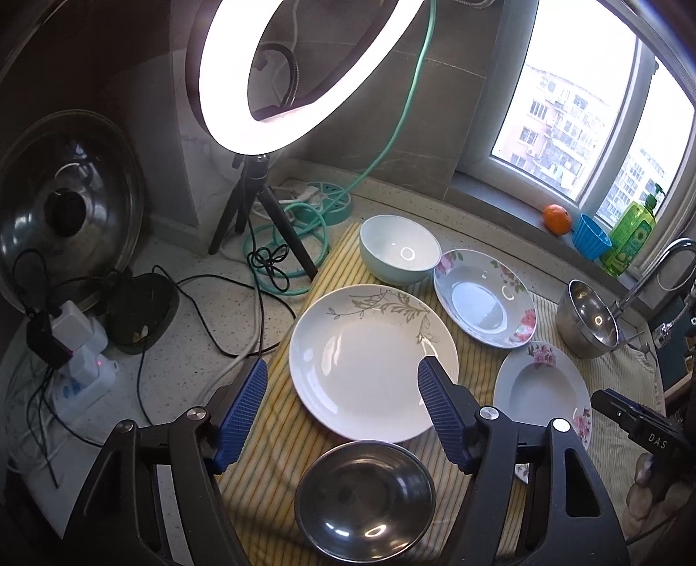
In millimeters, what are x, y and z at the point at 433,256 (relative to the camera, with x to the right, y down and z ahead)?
(120, -44, 339)

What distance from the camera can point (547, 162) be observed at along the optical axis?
45.8 cm

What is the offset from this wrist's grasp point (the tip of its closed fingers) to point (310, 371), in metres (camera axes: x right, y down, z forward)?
(-0.032, 0.048, 0.130)

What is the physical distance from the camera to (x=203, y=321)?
31.6 centimetres

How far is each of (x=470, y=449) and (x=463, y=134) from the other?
50.3cm

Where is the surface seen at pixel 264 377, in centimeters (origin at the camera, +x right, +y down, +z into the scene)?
(-3.4, 3.8, 10.9)

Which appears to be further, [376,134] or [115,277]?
[376,134]

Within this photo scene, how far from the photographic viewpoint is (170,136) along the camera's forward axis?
0.257 meters

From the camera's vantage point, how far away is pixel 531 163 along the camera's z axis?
0.481m

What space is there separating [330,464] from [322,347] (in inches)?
5.15

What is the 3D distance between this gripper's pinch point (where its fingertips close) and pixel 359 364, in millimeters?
164

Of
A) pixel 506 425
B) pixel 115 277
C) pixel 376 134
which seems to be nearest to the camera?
pixel 506 425

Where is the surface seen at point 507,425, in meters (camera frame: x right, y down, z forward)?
(0.050, 0.042, 0.063)

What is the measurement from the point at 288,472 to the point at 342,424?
0.072m

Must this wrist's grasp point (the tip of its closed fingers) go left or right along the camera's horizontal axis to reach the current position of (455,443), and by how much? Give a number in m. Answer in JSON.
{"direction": "right", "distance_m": 0.036}

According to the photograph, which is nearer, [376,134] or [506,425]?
[506,425]

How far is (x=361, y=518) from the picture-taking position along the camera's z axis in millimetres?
170

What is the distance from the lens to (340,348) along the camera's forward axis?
0.294 metres

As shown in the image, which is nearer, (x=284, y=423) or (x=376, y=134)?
(x=284, y=423)

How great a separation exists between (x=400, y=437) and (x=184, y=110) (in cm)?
44.1

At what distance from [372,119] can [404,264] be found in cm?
30.4

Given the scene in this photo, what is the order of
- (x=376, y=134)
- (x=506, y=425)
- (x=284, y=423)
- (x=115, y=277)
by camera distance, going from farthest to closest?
(x=376, y=134) → (x=115, y=277) → (x=284, y=423) → (x=506, y=425)

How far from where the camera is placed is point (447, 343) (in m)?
0.286

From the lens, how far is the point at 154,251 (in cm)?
38.9

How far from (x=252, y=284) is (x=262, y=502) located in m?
0.287

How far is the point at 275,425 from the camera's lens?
0.232 m

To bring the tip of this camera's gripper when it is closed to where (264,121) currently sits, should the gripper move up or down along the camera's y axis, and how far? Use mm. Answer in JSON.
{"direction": "up", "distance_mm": 173}
